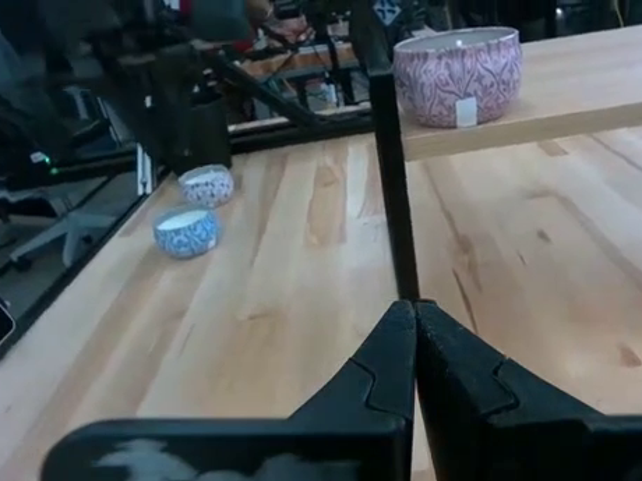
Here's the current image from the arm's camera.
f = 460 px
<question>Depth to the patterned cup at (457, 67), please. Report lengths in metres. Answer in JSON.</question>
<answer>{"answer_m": 0.195}</answer>
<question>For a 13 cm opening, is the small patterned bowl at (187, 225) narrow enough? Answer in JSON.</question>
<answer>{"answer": true}</answer>
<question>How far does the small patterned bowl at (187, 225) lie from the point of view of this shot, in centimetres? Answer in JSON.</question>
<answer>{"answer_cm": 44.1}</answer>
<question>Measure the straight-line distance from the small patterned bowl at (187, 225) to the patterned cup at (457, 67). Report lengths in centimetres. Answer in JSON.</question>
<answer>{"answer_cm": 33.4}</answer>
